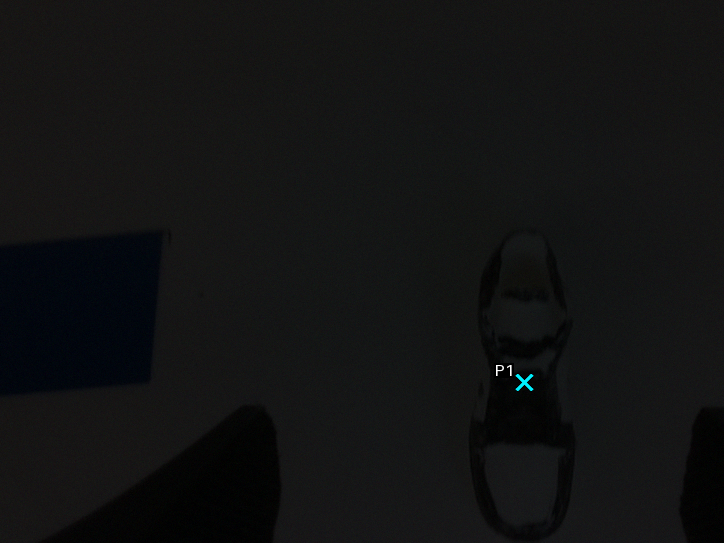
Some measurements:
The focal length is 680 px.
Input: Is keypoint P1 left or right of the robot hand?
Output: Right.
